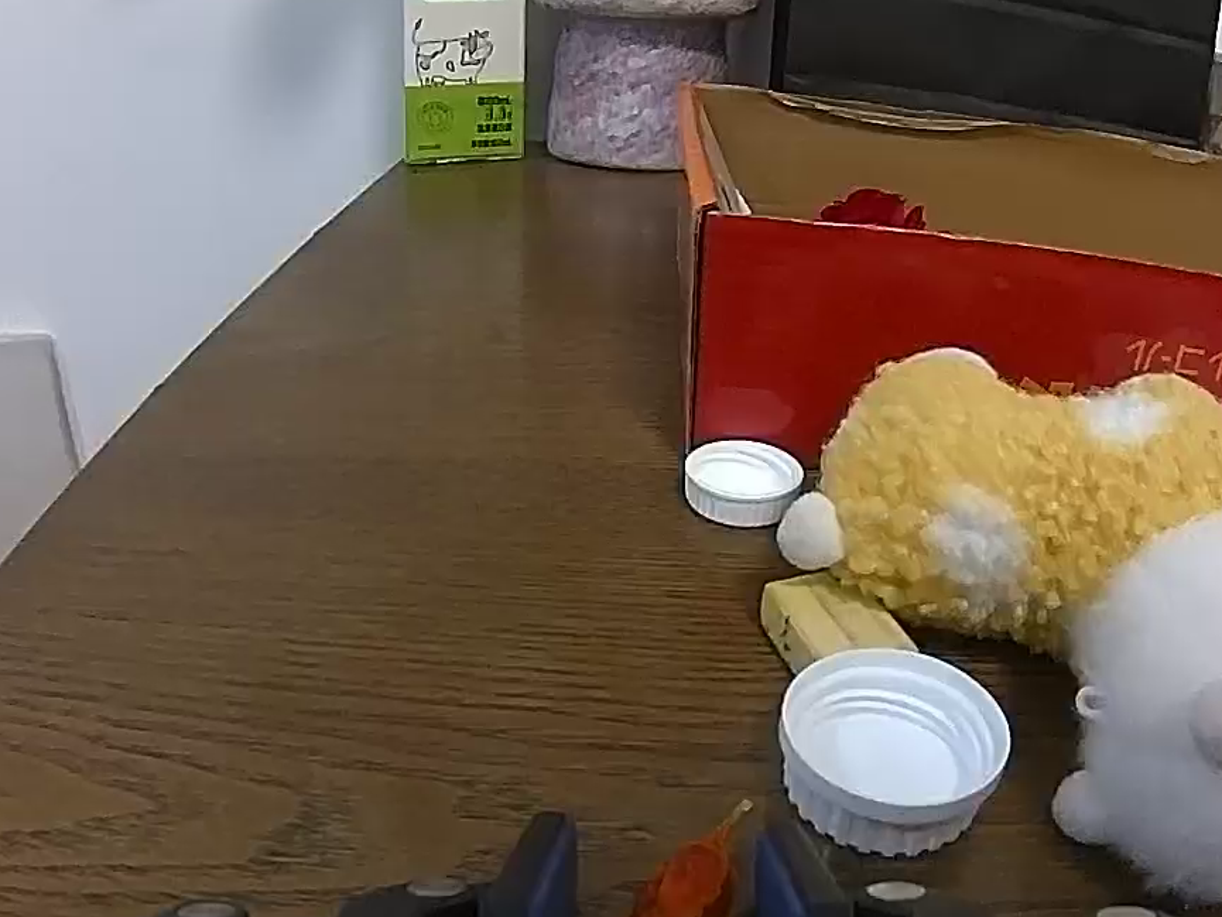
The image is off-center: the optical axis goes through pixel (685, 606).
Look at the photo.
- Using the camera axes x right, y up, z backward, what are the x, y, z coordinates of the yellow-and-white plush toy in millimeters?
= (82, 2, -195)
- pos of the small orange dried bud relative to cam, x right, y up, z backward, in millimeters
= (2, -48, -156)
